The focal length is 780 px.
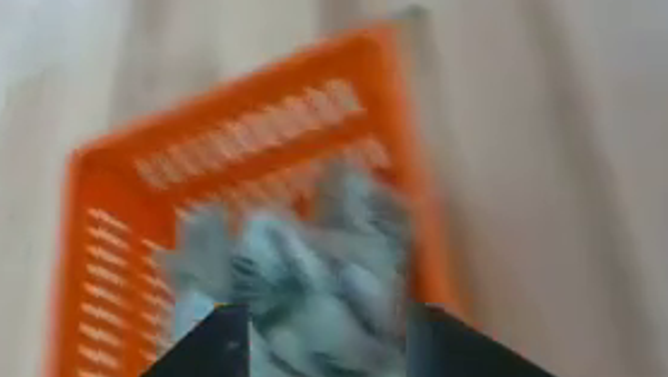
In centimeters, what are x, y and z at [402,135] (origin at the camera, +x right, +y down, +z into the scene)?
(1.7, -1.3, 19.8)

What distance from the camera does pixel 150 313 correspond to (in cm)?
24.6

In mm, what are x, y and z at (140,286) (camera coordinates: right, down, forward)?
(-63, 32, 246)

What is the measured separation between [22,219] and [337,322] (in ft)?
0.605

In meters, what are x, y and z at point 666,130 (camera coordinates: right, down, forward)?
(0.094, -0.016, 0.232)

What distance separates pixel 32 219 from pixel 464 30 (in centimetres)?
19.5

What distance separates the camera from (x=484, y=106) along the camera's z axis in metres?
0.262

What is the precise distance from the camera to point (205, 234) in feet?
0.771

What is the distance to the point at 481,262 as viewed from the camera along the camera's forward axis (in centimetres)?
23.4

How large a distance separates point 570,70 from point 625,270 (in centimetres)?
7.2

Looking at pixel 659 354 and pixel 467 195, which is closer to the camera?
pixel 659 354

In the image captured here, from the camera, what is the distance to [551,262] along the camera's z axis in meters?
0.225

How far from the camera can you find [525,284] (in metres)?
0.225

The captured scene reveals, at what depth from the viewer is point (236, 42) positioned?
1.083ft

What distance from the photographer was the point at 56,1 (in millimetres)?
410

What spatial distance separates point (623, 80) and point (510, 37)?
0.140ft

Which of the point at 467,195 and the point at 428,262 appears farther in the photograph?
the point at 467,195

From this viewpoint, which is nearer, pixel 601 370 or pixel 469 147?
pixel 601 370

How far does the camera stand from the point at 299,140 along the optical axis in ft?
0.803

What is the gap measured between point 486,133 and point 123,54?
18.6cm

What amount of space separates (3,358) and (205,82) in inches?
5.43
